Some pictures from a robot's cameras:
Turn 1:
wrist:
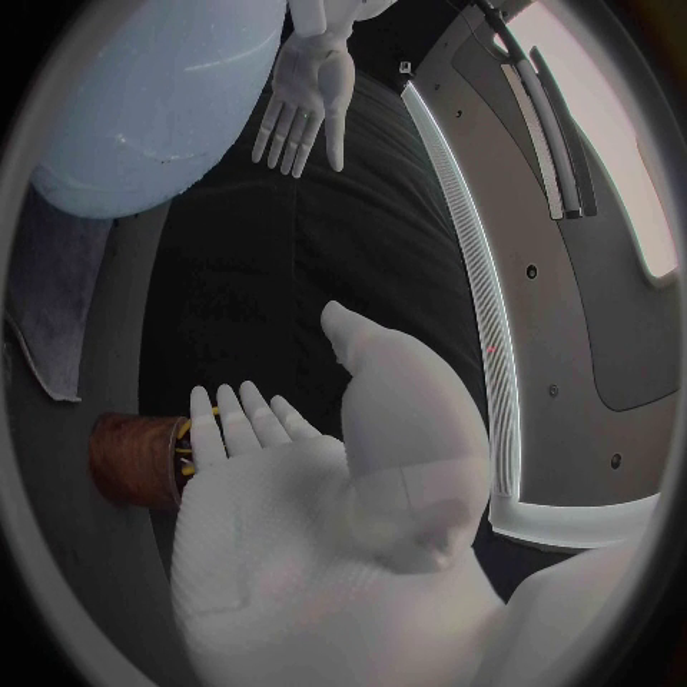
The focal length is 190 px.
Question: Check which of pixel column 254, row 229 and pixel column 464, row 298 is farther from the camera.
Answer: pixel column 464, row 298

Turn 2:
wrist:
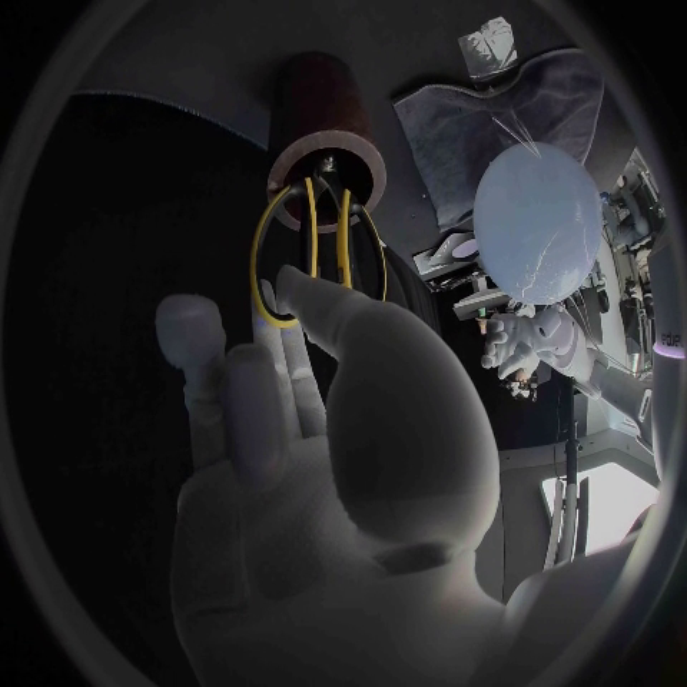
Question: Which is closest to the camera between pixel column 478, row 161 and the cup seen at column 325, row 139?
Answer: the cup seen at column 325, row 139

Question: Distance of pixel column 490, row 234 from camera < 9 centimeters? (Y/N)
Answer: N

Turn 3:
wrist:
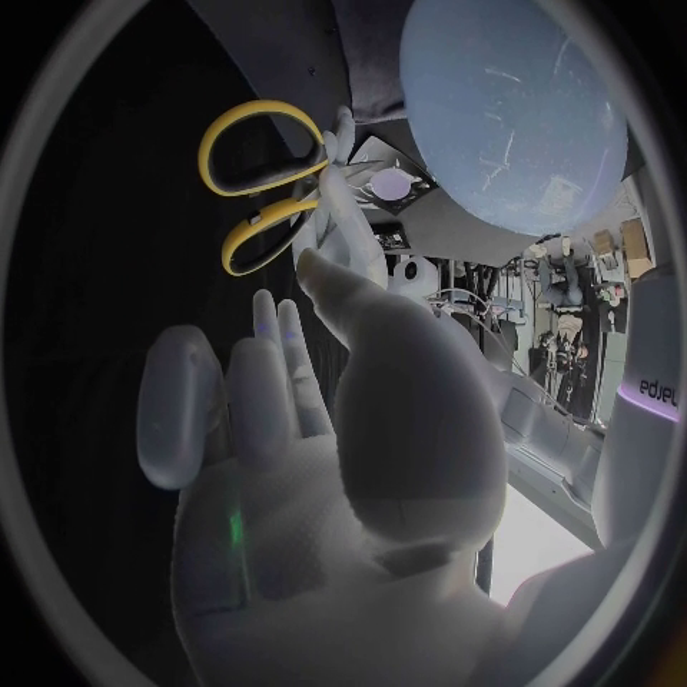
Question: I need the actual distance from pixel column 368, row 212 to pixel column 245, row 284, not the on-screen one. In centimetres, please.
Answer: 43.5 centimeters

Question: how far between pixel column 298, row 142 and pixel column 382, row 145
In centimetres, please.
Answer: 14.5 centimeters

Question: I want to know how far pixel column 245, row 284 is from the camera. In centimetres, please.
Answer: 60.1 centimeters

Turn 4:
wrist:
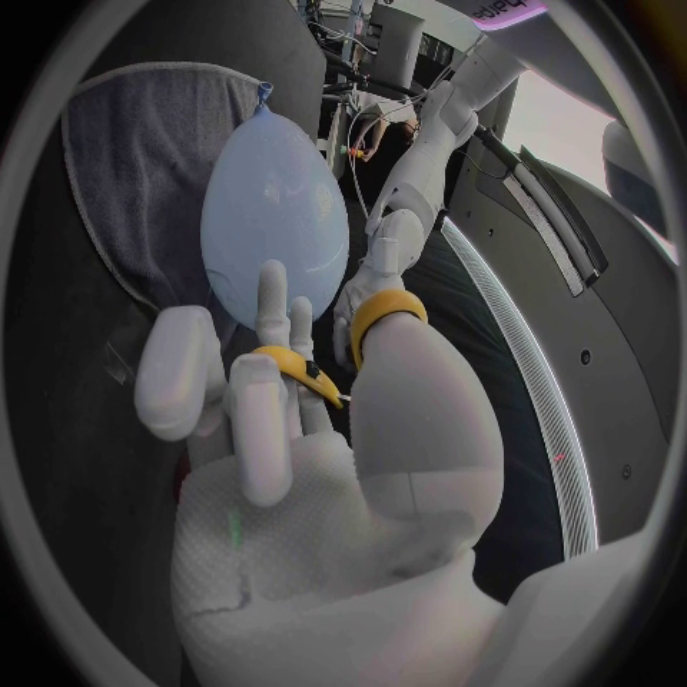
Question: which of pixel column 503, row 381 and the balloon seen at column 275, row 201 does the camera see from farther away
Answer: pixel column 503, row 381

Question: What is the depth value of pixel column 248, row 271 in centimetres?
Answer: 14.7 centimeters

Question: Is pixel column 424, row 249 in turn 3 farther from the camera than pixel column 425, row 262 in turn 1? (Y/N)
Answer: N

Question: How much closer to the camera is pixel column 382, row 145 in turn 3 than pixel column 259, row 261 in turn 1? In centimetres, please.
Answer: 36.0 centimeters

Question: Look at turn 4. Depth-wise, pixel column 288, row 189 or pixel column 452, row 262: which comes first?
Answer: pixel column 288, row 189

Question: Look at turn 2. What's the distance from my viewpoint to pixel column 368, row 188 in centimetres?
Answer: 13.7 centimeters

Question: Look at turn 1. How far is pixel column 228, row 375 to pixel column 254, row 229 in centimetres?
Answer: 42.9 centimeters

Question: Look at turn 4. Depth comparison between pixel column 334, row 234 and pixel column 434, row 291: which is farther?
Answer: pixel column 434, row 291

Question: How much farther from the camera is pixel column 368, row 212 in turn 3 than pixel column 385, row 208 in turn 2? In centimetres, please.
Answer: 18.7 centimeters

